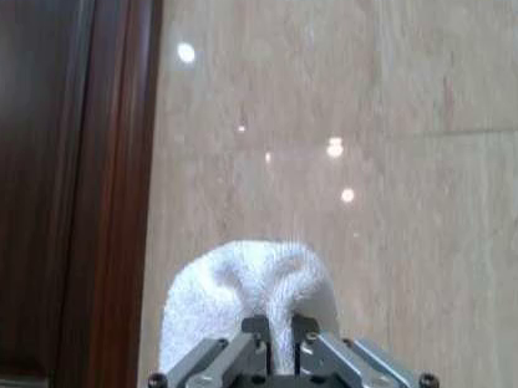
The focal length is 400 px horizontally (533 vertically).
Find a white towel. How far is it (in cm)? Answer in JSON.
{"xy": [277, 280], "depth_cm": 20.4}
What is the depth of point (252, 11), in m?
0.451
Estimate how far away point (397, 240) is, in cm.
36.6
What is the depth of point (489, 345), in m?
0.331
